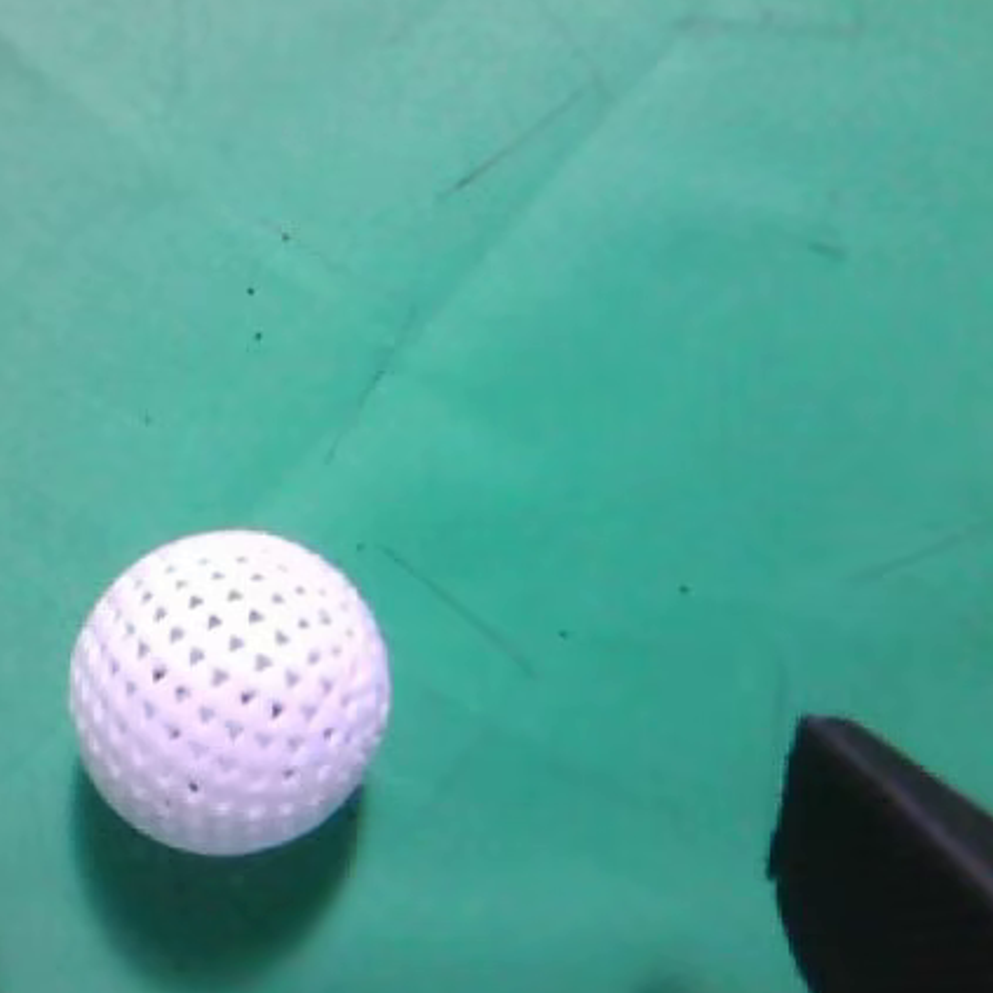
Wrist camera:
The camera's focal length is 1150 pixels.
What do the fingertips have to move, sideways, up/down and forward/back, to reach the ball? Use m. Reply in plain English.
The ball is 0.016 m to the left, 0.010 m up and 0.007 m forward.
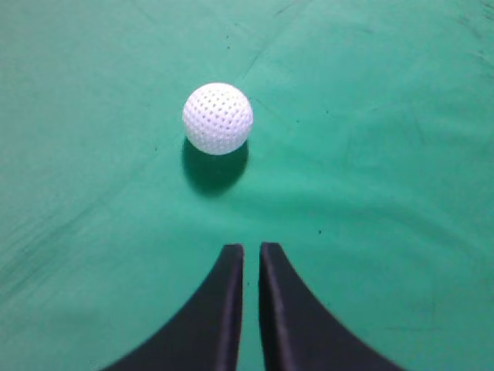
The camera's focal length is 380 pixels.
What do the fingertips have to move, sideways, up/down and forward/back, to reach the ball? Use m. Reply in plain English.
The ball is 0.017 m to the left, 0.029 m up and 0.087 m forward.
